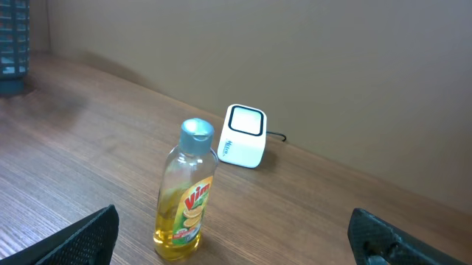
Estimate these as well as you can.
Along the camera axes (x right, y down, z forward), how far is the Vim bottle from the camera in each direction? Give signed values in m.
(-0.044, 0.066, 0.235)
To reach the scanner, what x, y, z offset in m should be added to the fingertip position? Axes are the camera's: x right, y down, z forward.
(0.021, -0.027, 0.374)
